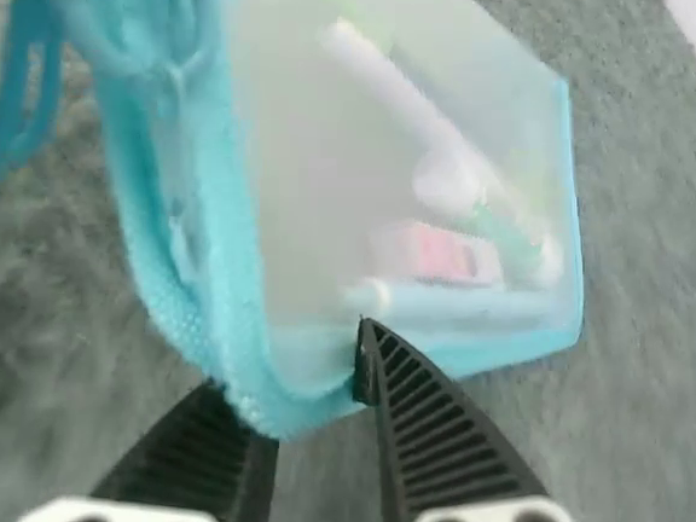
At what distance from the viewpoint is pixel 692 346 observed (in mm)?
283

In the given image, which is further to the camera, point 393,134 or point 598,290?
point 598,290

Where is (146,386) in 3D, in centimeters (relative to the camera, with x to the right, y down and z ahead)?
(-6.6, 4.1, 18.1)

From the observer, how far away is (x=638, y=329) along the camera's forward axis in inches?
10.66

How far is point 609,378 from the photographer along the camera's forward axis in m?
0.26

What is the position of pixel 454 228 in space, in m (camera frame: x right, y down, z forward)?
(0.044, -0.013, 0.220)

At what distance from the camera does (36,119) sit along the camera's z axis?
18.7 centimetres

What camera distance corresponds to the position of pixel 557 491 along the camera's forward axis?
0.23 m

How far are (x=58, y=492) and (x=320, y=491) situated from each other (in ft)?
0.27

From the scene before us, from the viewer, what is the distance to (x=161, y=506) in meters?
0.08

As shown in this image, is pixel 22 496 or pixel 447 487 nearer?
pixel 447 487

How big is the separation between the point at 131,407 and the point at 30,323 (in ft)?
0.13

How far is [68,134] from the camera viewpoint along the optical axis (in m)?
0.19

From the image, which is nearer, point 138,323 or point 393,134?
point 138,323

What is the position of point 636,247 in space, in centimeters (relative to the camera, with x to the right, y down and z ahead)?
(15.3, -0.7, 28.6)

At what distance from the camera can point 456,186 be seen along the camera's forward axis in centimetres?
22.7

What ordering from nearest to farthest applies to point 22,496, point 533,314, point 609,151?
point 22,496 < point 533,314 < point 609,151

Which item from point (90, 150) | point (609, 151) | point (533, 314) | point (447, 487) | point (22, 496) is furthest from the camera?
point (609, 151)

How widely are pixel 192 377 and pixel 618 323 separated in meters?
0.20

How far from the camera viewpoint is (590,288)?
0.27 meters

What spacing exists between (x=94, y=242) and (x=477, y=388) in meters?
0.15

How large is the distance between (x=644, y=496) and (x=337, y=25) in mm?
245
